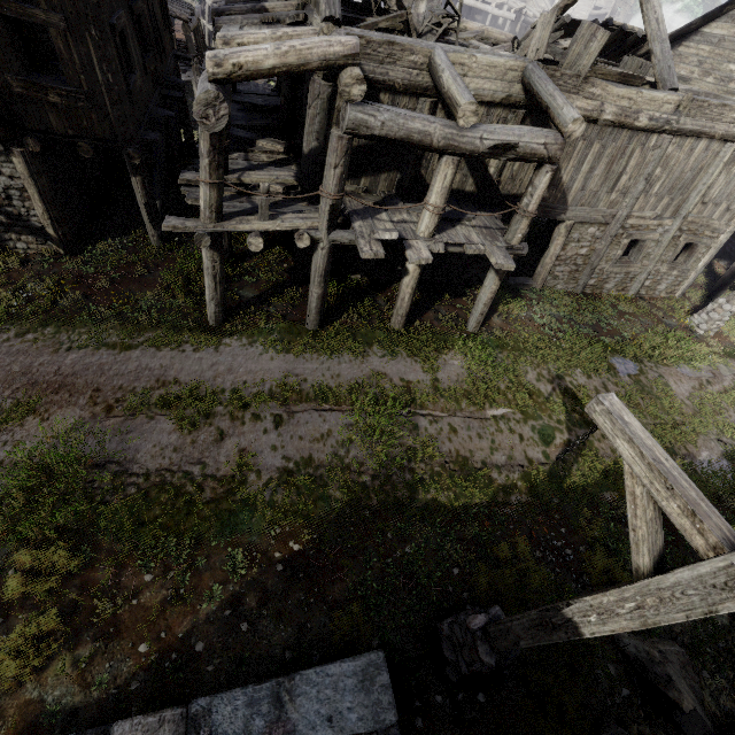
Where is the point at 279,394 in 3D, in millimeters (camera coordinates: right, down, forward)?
(-1899, 583, 7945)

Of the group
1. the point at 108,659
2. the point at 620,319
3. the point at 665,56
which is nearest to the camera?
the point at 108,659

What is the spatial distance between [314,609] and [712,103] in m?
15.2

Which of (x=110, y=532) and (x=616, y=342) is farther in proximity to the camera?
(x=616, y=342)

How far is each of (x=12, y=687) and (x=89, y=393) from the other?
14.7 ft

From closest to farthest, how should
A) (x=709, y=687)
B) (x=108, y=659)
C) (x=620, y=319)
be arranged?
(x=108, y=659) < (x=709, y=687) < (x=620, y=319)

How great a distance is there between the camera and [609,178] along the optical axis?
35.1 feet

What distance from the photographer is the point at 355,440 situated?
752 centimetres

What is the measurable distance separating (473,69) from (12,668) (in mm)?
13018

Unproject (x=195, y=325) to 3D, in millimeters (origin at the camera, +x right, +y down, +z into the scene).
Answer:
(-4245, -1036, 9086)

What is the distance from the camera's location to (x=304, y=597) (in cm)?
577

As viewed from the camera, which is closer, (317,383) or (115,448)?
(115,448)

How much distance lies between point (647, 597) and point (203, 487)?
6.16 m

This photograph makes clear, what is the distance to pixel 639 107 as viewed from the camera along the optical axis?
9484mm

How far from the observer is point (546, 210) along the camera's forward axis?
1097cm

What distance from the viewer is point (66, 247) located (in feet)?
32.8

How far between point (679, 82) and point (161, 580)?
22084 millimetres

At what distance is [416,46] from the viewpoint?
779 centimetres

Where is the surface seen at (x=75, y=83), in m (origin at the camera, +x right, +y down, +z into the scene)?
(-6.20, -6.03, 7.79)

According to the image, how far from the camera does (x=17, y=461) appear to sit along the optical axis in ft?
20.1

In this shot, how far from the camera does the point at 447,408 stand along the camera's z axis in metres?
8.45

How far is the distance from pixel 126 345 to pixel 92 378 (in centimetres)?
98

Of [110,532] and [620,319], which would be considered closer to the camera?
[110,532]
